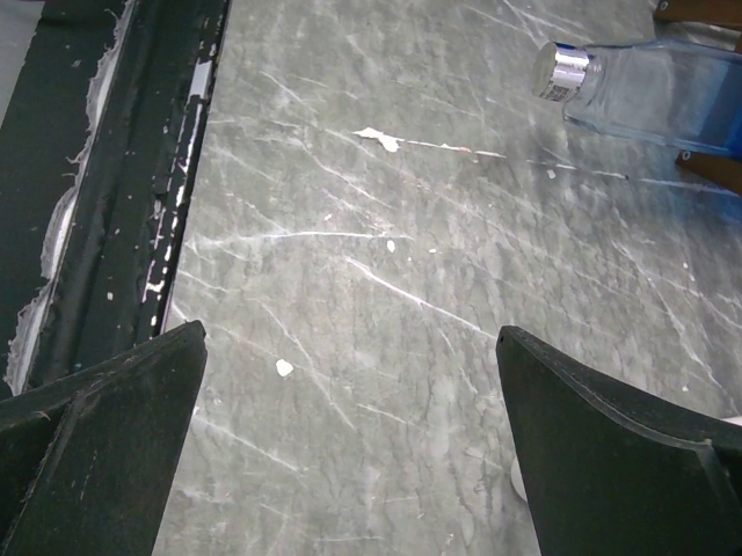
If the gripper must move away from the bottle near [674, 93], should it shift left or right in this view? left
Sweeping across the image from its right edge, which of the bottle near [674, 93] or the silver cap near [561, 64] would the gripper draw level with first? the bottle
